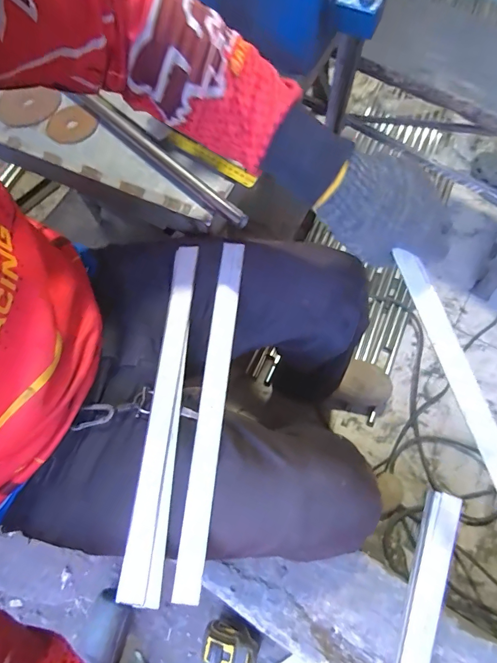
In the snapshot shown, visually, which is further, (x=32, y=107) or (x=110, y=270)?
(x=32, y=107)

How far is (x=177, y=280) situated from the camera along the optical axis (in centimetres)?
44.8

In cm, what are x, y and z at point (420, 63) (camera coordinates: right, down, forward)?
(34.7, -54.0, 79.1)

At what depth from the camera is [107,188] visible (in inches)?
20.38

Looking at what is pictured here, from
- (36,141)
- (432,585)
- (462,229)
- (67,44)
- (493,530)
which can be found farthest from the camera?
(462,229)

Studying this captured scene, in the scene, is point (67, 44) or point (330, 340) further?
point (330, 340)

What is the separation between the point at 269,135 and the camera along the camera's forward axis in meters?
0.320

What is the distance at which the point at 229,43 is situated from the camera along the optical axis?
308 millimetres

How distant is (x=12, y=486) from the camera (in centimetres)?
34.7

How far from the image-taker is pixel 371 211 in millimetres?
345

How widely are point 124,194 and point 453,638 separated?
0.694 metres

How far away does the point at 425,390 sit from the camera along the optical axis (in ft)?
2.991

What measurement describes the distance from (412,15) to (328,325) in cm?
80.9

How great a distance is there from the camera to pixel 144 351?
42.9cm

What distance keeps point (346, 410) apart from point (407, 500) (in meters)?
0.234

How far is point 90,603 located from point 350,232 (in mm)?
640

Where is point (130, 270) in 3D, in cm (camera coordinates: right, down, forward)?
(-14.4, -7.3, 45.5)

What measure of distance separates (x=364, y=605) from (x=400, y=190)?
47.4cm

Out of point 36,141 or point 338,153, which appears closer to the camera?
point 338,153

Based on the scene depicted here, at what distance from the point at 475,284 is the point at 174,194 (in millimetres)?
862

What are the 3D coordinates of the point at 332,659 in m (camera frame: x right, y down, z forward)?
(0.100, 0.393, 0.433)

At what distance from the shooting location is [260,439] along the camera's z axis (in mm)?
399

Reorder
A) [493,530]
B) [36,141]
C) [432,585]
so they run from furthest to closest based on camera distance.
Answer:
[493,530] → [36,141] → [432,585]
